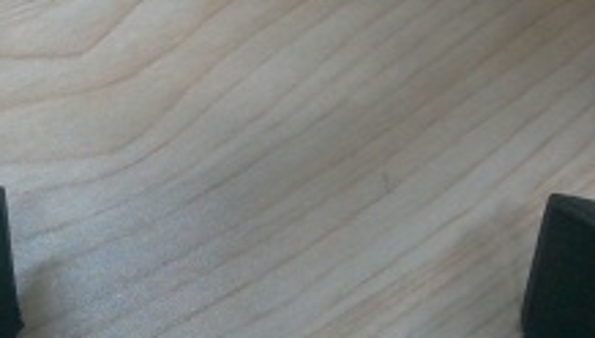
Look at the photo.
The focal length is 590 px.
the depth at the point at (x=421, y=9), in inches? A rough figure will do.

5 inches.

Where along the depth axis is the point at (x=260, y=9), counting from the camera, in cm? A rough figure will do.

Around 13 centimetres.

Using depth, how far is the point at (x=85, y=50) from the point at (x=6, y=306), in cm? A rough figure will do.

Somewhere around 6 centimetres.

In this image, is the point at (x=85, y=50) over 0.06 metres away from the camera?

yes

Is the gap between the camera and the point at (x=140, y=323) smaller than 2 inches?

no

